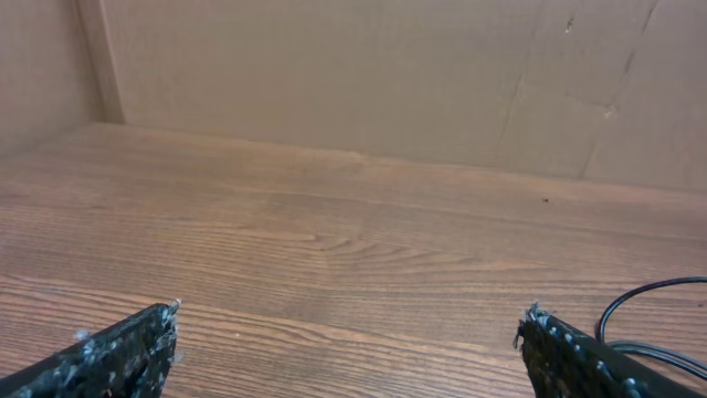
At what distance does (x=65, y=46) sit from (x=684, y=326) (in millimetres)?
933

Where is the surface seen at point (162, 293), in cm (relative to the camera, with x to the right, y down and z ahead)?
(-17.3, 8.5, 32.1)

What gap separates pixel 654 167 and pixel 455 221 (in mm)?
392

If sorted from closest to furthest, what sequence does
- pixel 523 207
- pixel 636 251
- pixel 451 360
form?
pixel 451 360 < pixel 636 251 < pixel 523 207

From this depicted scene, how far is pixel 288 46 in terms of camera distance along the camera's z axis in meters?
0.571

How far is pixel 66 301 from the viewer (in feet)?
1.000

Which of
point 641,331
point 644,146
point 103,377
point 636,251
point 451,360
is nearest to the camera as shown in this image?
point 103,377

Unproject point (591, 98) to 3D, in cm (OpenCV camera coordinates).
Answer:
(36.5, -15.5, 54.7)

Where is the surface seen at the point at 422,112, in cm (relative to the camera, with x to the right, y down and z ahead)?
(11.2, -14.4, 59.0)

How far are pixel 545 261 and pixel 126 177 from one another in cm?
55.2

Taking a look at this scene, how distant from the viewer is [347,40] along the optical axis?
21.83 inches

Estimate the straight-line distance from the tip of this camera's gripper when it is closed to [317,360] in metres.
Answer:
0.202

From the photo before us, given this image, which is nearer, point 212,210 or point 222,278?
point 222,278

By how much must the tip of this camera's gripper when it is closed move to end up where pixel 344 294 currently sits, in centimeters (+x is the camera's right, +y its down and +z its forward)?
(-0.9, 5.5, 24.0)

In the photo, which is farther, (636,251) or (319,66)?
(319,66)

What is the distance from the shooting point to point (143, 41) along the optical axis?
59.9cm

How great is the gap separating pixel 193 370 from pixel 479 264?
290 millimetres

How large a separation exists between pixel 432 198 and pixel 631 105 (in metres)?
0.347

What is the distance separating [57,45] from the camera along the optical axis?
23.53 inches

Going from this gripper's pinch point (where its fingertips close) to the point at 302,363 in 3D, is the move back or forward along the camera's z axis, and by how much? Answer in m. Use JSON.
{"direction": "forward", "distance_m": 0.176}

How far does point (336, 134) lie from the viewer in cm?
62.8

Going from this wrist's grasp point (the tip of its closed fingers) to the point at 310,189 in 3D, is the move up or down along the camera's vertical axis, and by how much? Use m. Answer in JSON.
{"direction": "up", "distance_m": 0.048}

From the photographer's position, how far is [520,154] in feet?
1.972

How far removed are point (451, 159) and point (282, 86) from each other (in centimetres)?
31.3

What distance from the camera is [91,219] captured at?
1.341 ft

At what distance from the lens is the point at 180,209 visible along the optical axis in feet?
1.443
